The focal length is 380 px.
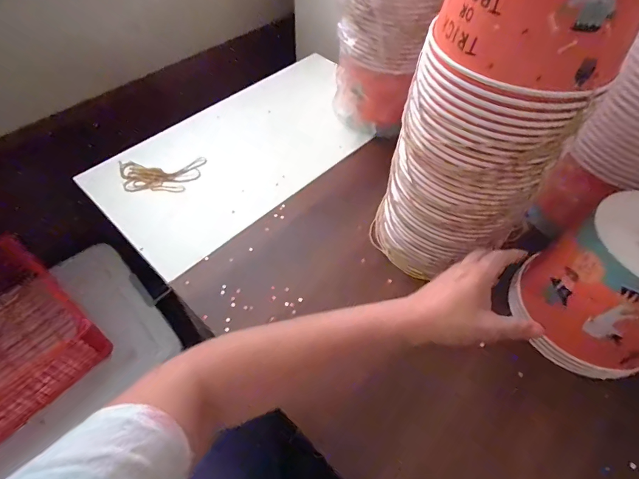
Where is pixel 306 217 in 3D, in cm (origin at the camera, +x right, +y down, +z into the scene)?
(-2.0, -3.3, 58.4)

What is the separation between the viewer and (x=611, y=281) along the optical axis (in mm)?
372

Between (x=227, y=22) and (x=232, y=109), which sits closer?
(x=232, y=109)

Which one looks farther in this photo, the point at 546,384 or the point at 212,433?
the point at 546,384

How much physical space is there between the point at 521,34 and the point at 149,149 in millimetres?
604

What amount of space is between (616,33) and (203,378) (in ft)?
1.329

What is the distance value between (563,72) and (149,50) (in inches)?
37.68

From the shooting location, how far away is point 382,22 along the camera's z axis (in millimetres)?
526

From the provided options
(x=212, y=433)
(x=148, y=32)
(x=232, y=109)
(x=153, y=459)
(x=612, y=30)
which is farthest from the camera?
(x=148, y=32)

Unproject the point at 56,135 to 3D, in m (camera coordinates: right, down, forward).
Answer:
(-0.557, -0.220, 0.795)

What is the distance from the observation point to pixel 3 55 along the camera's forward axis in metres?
0.604

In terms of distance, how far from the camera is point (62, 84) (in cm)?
79.3

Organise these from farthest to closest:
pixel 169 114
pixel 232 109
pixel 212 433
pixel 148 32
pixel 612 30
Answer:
pixel 169 114 > pixel 148 32 > pixel 232 109 > pixel 212 433 > pixel 612 30

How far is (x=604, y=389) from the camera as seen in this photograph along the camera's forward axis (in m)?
0.435

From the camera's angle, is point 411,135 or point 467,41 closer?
point 467,41

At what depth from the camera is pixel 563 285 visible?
416 mm

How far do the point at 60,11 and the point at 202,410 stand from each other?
0.766 meters

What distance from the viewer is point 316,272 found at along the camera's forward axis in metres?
0.525

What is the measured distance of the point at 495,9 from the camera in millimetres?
283

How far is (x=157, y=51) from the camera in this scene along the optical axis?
3.164 ft

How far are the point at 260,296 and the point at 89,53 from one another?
717mm

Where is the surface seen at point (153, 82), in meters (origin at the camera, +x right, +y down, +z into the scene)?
(-0.419, -0.396, 0.953)

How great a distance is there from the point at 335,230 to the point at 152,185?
30.4 centimetres
